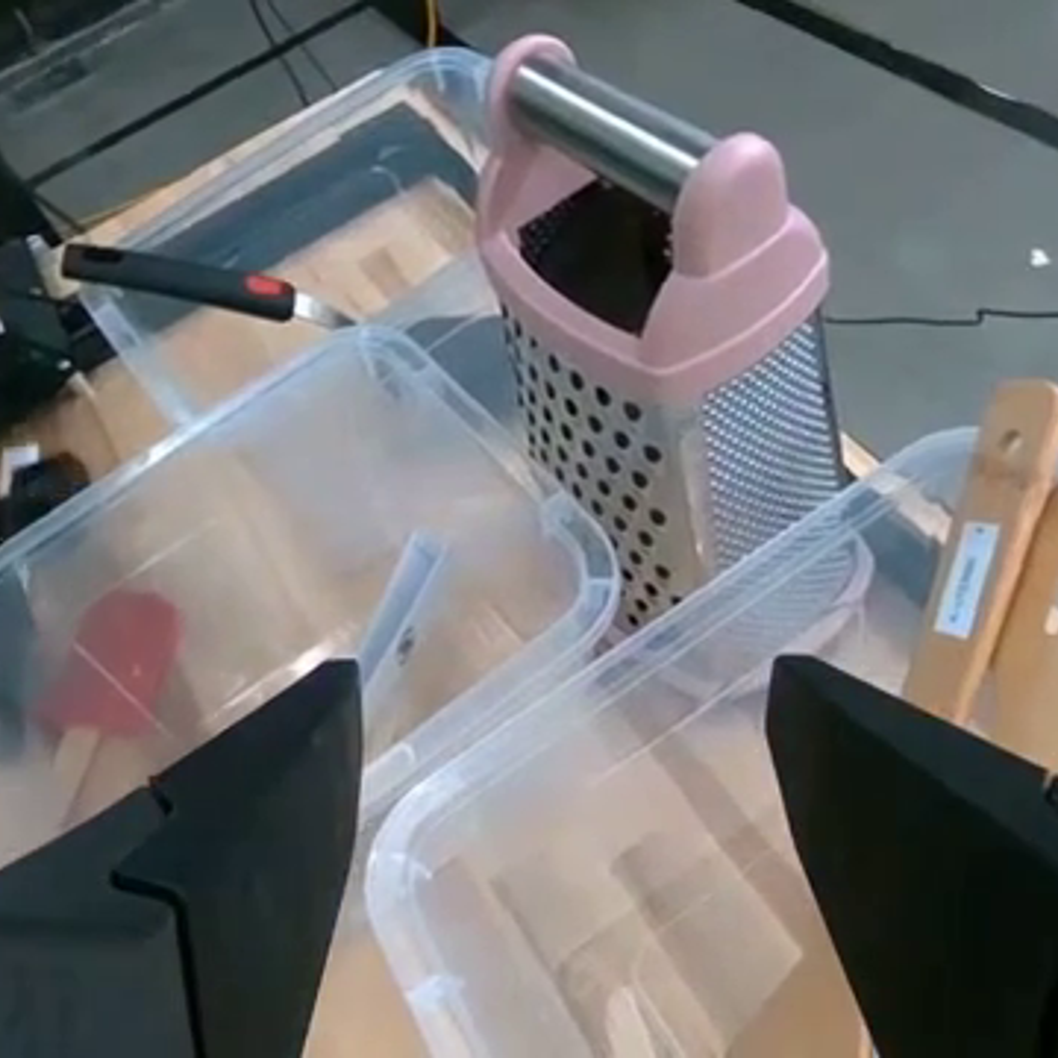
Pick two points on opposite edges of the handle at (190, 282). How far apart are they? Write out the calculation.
Physical size ~ 11.9 cm
Opposite edges: (61, 258), (295, 303)
Apparent size = sqrt((295 - 61)**2 + (303 - 258)**2) = 238 px
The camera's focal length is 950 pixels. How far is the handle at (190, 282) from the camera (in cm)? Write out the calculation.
Depth = focal length * physical size / apparent size = 950 * 11.9 / 238 = 47.5 cm
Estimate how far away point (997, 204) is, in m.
1.77
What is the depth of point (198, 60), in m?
3.06
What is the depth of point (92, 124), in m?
2.98
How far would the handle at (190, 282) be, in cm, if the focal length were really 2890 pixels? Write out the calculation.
Depth = focal length * physical size / apparent size = 2890 * 11.9 / 238 = 144.5 cm
